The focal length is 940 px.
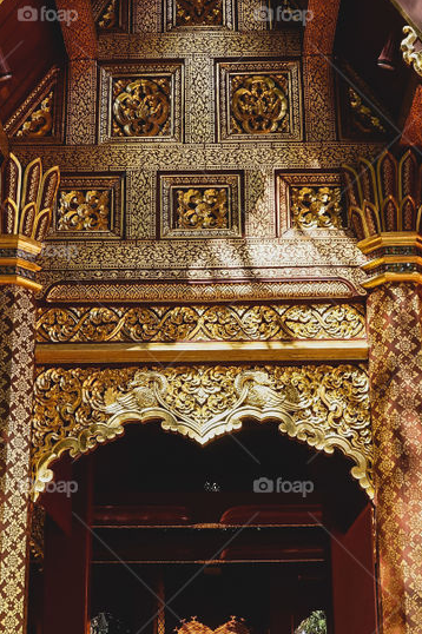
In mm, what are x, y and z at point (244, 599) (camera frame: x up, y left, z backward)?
(-4344, -519, -14141)

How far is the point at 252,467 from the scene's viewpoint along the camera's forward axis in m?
7.86

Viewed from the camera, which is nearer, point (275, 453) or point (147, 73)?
point (147, 73)

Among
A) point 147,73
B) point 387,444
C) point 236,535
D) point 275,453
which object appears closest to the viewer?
point 387,444

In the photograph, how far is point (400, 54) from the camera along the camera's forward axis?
453cm

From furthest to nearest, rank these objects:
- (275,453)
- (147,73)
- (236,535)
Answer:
1. (236,535)
2. (275,453)
3. (147,73)

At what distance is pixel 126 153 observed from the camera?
4.87 metres

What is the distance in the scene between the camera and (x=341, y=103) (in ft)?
16.3

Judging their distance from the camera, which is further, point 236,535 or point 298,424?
point 236,535

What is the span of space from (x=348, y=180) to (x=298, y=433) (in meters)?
1.31

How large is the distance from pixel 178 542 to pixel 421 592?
600 cm

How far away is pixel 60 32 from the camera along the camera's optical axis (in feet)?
16.2

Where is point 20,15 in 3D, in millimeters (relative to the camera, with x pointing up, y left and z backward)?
(1384, 885, -4532)

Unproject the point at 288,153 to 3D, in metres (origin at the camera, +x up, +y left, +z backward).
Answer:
(0.81, -0.39, -4.86)

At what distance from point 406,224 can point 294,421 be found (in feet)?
3.55

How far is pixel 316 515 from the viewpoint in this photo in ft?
25.4

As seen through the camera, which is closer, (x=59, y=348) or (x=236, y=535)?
(x=59, y=348)

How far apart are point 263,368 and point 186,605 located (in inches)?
427

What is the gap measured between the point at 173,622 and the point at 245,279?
44.5ft

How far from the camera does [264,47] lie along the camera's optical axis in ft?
16.9

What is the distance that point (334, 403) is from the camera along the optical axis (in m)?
4.44

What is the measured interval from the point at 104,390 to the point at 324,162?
1594 millimetres

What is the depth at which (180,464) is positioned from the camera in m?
8.02
